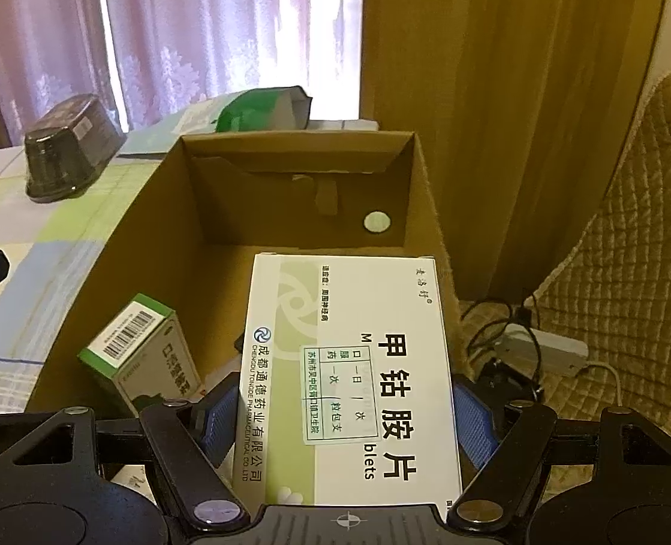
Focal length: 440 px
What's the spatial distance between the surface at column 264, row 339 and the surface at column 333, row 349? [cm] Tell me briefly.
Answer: Approximately 2.1 cm.
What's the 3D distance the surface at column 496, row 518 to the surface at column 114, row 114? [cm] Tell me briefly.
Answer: They're about 172.2 cm apart.
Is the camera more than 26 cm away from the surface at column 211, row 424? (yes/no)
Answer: No.
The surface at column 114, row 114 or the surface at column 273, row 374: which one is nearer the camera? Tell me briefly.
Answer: The closer one is the surface at column 273, row 374.
